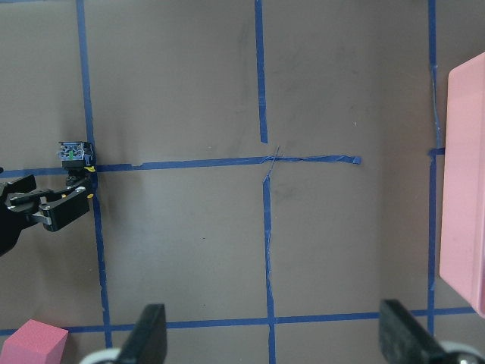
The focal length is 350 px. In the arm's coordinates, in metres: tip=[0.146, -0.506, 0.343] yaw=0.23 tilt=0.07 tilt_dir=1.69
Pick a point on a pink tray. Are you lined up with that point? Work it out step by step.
Pink tray: at (464, 189)
Going straight down, the gripper lands at: (253, 214)
Error right in the image ≈ 0.269 m
Error up in the image ≈ 0.034 m
Image right, in the arm's axes = (cos(yaw), sin(yaw)) = (cos(0.23), sin(0.23)) = (0.974, 0.228)
Image up, in the arm's axes = (-sin(yaw), cos(yaw)) = (-0.228, 0.974)
Move = error right × image right + error up × image up = 0.269 × (0.974, 0.228) + 0.034 × (-0.228, 0.974) = (0.254, 0.094) m
New position = tip + move = (0.146, -0.506) + (0.254, 0.094) = (0.400, -0.412) m
Length of the move = √(0.254² + 0.094²) = 0.271 m
Lined up (within 0.02 m)? 0.271 ≥ 0.02, so no
